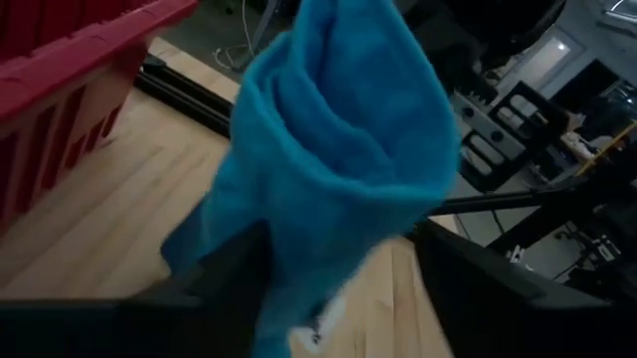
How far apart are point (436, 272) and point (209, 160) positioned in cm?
45.0

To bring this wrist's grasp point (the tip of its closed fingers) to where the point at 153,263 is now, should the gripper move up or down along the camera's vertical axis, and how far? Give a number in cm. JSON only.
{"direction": "down", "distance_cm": 6.6}

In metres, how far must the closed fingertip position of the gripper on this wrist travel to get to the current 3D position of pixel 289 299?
0.031

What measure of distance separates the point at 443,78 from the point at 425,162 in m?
0.110

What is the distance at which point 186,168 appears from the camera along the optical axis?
17.87 inches

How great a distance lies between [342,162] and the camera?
97 mm

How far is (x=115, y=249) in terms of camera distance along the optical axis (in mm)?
328

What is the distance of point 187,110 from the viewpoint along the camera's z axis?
0.537 meters

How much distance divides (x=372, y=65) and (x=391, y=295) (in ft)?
1.486

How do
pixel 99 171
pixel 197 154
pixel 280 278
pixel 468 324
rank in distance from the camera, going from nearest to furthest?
pixel 468 324
pixel 280 278
pixel 99 171
pixel 197 154

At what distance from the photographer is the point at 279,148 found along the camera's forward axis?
0.089 meters

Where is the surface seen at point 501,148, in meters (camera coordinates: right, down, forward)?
(0.105, -0.020, 0.186)

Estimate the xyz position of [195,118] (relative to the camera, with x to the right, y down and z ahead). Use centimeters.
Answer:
(-21.1, -10.7, 54.0)

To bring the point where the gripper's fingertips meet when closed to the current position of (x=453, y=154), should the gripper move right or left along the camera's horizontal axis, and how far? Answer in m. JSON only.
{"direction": "right", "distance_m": 0.026}

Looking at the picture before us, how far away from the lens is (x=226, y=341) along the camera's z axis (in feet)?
0.219

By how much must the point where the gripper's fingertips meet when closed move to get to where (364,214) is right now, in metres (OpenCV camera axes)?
(0.001, -0.011, -0.025)

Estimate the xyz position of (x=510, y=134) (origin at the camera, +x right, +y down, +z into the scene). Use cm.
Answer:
(11.1, -2.8, 18.8)

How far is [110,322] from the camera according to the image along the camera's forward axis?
35 millimetres

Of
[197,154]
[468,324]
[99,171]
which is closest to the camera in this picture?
[468,324]

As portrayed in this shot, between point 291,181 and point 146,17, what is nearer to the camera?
point 291,181

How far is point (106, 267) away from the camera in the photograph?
31.2 centimetres

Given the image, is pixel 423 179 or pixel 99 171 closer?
pixel 423 179

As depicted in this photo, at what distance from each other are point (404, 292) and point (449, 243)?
0.458 m

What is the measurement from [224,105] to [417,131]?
54.0cm

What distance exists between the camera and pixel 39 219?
310 millimetres

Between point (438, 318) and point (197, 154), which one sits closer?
point (438, 318)
